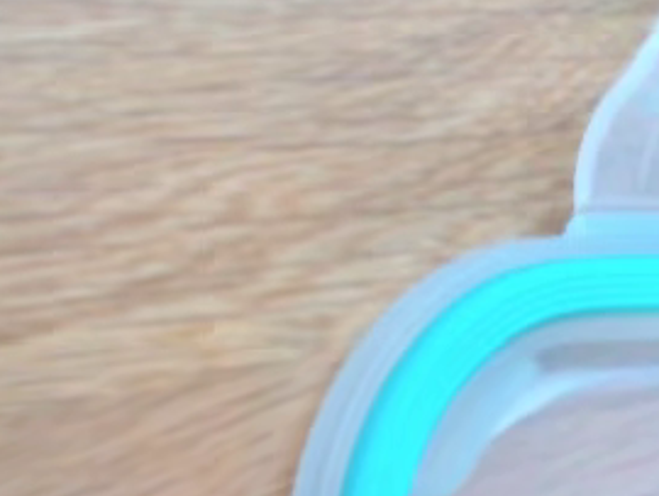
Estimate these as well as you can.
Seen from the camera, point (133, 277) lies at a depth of 14.2 centimeters.
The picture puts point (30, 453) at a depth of 13.4 centimeters.
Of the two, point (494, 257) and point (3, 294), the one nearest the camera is point (3, 294).
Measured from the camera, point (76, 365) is 13.8 centimeters away.
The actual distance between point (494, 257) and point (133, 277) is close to 4.5 centimeters.
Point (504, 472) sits 16.6 centimeters from the camera.
